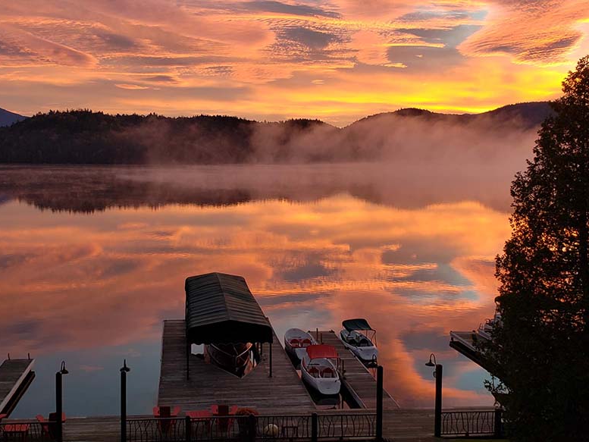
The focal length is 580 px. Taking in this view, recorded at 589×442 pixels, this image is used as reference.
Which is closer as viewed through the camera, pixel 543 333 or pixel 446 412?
pixel 543 333

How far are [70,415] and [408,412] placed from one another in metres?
14.9

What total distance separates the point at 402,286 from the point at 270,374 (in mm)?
37550

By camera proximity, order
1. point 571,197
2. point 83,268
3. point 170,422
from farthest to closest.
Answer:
point 83,268 → point 170,422 → point 571,197

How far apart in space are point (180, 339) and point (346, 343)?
961 centimetres

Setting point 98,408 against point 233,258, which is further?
point 233,258

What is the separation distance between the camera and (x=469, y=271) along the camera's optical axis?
70817 mm

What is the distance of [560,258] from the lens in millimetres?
15000

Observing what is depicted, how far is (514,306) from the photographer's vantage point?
1520 centimetres

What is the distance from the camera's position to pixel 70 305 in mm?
49349

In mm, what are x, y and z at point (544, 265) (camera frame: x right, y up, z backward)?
(6127, -1105, -15188)

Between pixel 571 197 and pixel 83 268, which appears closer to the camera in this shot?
pixel 571 197

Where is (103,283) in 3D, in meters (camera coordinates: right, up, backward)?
(-19.88, -6.56, -59.06)

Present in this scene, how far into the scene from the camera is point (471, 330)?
42.9 meters

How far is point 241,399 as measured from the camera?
22.3 m

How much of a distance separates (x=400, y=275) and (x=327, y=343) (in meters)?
33.4

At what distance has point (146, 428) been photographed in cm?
1845

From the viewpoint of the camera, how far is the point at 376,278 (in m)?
63.8

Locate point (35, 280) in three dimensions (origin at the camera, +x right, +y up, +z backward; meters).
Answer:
(-27.86, -6.46, -60.26)

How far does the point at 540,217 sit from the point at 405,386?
18.3 metres

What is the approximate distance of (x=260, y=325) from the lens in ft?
80.5

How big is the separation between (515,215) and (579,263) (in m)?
1.86

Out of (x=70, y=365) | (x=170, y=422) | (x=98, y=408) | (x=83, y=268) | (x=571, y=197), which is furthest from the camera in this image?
(x=83, y=268)
